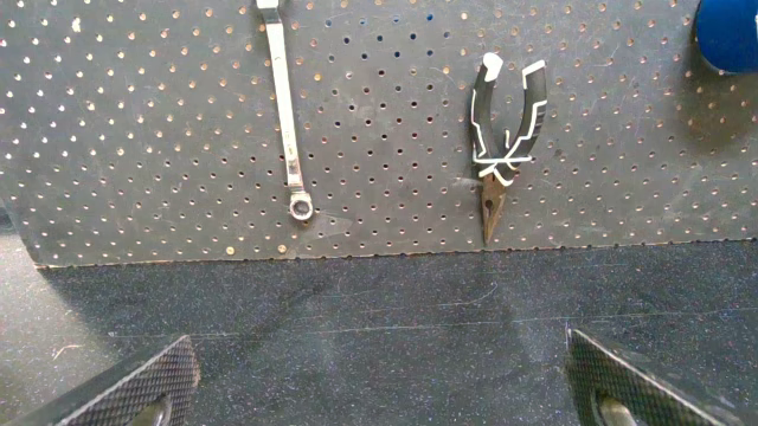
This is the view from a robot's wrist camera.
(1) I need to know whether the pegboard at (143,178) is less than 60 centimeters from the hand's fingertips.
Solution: yes
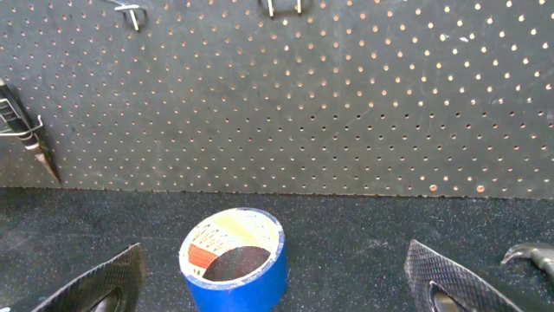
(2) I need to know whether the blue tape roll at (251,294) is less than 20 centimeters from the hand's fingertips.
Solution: yes
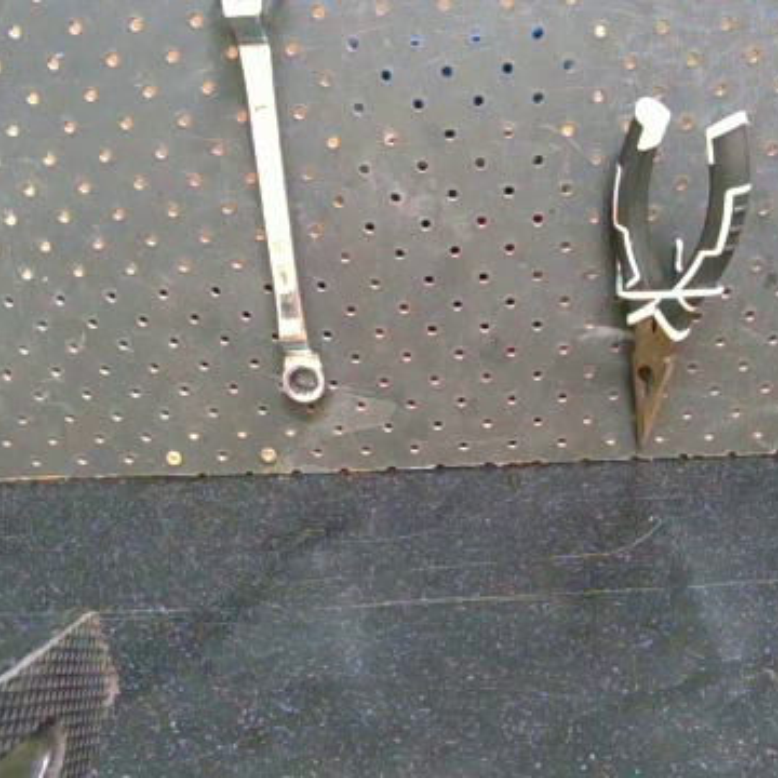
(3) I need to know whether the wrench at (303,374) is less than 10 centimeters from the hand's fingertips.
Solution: no
